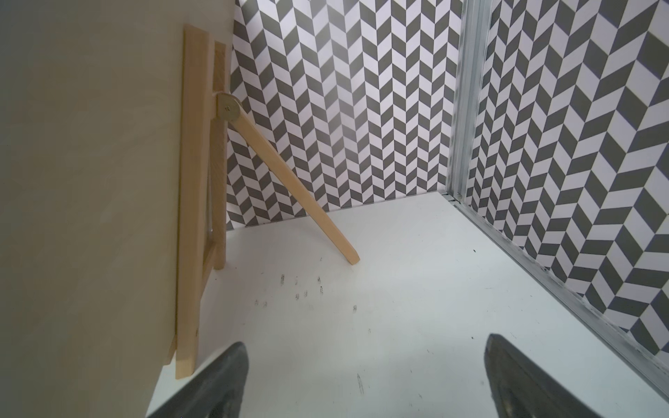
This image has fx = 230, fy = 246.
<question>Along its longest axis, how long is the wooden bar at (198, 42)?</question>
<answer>About 25.2 centimeters.</answer>
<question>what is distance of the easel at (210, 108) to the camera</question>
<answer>About 17.0 centimeters.</answer>
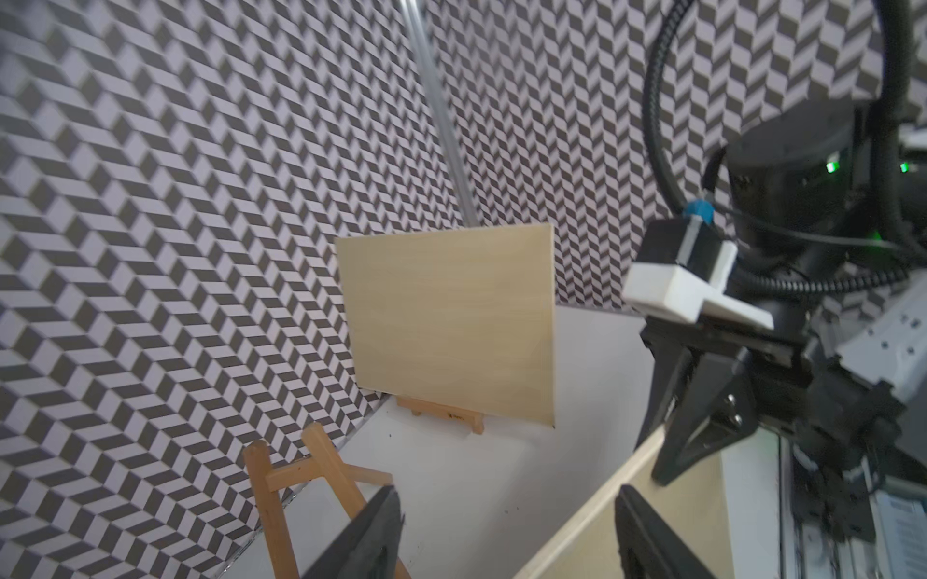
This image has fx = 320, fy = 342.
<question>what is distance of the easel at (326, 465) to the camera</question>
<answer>About 32.6 centimeters.</answer>
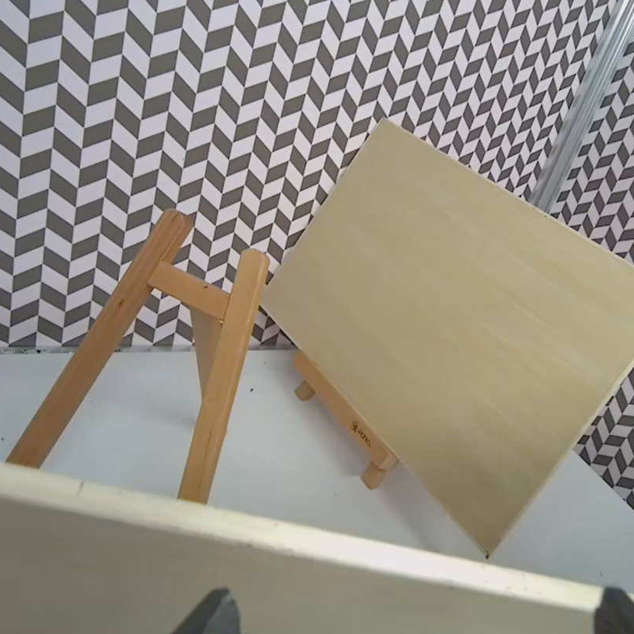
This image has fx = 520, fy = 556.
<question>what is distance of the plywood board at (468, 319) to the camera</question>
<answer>About 48.8 centimeters.</answer>
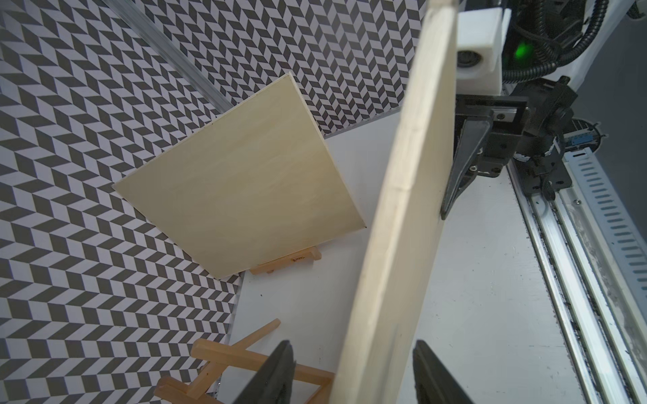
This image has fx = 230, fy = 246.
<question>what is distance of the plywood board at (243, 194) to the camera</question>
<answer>About 38.8 centimeters.</answer>
